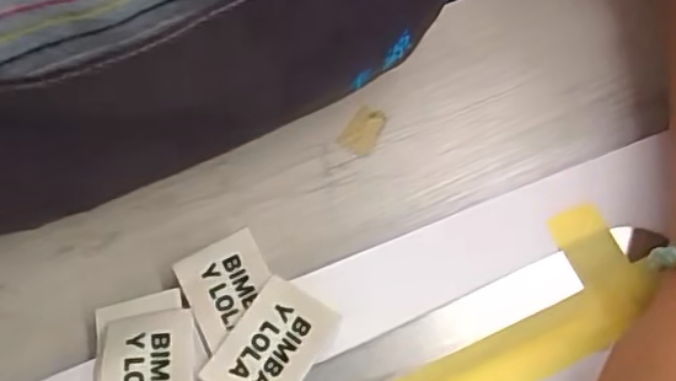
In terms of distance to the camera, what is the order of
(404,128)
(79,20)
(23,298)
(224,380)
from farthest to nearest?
(404,128)
(23,298)
(224,380)
(79,20)

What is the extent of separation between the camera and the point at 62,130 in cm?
24.6

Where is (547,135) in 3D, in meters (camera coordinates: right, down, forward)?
(0.102, -0.027, 0.329)

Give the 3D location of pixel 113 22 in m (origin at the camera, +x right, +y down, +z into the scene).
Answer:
(-0.075, -0.056, 0.229)

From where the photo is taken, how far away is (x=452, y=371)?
0.287m

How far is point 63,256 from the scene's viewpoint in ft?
1.031

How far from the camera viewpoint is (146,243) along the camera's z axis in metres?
0.316

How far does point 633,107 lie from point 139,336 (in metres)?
0.253

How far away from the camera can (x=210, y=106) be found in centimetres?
25.3

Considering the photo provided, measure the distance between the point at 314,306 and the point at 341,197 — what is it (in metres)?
0.065

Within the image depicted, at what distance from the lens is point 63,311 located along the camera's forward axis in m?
0.303

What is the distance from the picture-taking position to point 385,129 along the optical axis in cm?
33.9

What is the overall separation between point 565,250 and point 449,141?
3.04 inches

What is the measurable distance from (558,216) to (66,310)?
21.5cm

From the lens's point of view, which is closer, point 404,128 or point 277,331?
point 277,331

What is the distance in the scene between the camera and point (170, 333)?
0.279 meters

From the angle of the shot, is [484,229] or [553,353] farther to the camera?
[484,229]

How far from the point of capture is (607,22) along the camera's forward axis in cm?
35.4

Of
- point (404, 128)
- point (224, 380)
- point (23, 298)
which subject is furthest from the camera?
point (404, 128)

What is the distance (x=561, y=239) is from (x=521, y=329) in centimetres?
4.2

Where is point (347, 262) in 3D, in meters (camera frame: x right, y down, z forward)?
(0.005, 0.032, 0.319)

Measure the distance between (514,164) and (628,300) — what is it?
0.259 feet

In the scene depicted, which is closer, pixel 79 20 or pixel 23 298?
pixel 79 20
